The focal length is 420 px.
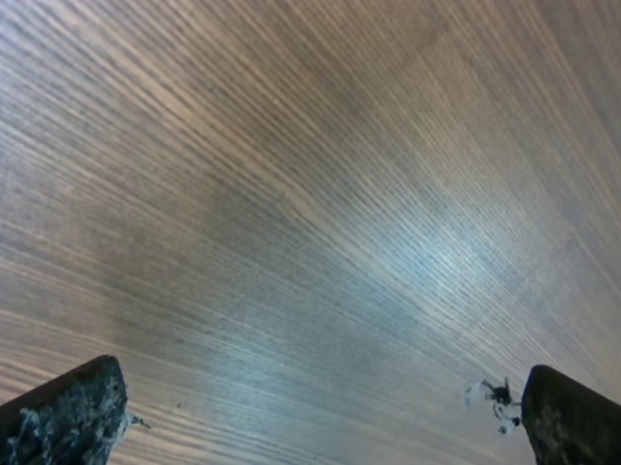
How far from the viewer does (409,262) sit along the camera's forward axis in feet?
0.721

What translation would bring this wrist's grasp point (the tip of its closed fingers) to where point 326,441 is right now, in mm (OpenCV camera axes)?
(8, 106, 185)

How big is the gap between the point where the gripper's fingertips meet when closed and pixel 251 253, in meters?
0.101

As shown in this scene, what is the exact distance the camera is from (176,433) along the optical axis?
23.2 centimetres

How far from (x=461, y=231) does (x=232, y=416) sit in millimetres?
163

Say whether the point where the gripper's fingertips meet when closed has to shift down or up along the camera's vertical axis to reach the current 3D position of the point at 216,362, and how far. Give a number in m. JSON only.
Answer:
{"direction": "down", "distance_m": 0.032}

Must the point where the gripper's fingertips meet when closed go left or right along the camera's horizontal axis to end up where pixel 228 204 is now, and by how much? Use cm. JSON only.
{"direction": "left", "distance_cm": 3.7}

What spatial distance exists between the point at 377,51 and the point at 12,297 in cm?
17.0

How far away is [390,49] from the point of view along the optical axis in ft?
0.526

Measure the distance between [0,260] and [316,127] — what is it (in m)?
0.127

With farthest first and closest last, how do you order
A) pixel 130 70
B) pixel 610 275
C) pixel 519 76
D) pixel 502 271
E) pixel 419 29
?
pixel 610 275 → pixel 502 271 → pixel 519 76 → pixel 419 29 → pixel 130 70

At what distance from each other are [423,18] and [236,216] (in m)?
0.107

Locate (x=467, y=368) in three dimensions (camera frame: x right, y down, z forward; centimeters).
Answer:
(11.0, 9.5, 28.8)

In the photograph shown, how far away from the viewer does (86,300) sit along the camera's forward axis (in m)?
0.176

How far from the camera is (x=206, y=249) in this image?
18.0 centimetres

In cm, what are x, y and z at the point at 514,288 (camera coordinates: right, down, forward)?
(12.8, 3.5, 25.8)

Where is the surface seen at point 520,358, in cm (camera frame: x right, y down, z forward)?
(15.6, 9.4, 30.3)

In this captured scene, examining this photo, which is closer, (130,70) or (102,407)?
(102,407)

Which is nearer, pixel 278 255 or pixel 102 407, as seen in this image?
pixel 102 407

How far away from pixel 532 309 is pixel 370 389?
0.122 metres

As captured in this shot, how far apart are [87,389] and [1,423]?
19mm

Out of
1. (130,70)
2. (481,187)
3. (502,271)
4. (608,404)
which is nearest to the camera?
(608,404)

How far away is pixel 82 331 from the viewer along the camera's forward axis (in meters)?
0.182

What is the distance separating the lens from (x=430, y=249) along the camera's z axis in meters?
0.219

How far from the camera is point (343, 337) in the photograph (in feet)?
0.765

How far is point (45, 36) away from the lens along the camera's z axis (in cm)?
12.8

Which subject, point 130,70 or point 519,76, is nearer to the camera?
point 130,70
